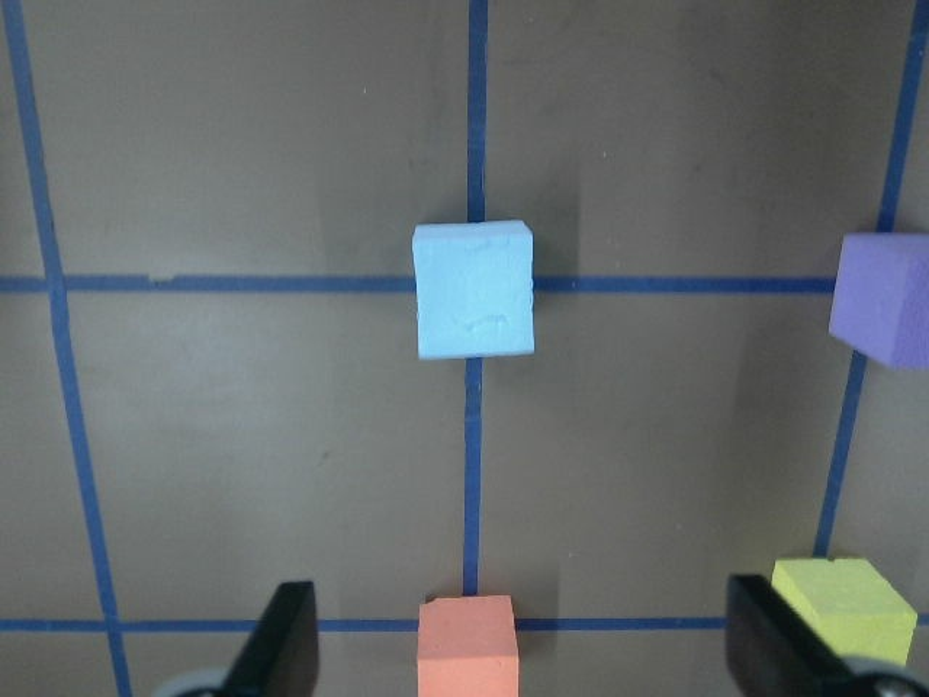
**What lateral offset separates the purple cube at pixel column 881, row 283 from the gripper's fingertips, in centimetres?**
20.8 centimetres right

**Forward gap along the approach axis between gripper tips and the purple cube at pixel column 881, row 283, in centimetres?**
Approximately 20.7 centimetres

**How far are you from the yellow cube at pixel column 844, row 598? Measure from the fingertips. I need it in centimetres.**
Approximately 35.4 centimetres

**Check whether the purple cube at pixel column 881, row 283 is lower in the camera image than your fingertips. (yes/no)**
No

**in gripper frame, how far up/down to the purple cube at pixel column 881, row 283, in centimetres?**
7.0 centimetres up

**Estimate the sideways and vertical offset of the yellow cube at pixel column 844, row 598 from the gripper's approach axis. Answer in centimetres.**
22.1 centimetres right; 12.6 centimetres down

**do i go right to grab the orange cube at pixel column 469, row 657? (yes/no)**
No

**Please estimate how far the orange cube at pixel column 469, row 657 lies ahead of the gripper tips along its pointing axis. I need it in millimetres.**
Approximately 231 millimetres

